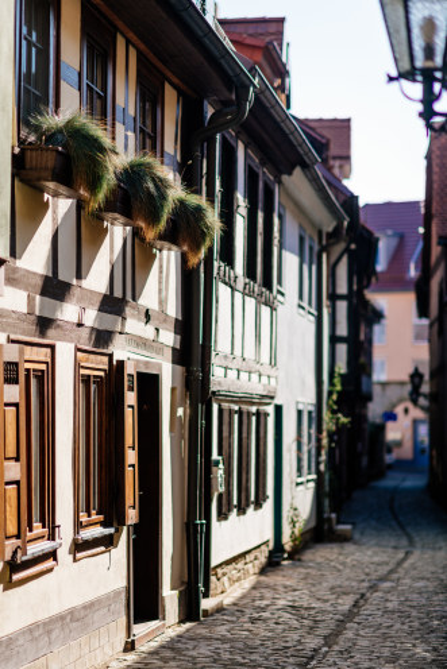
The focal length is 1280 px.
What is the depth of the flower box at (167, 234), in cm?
1061.7
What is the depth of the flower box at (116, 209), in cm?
902.3
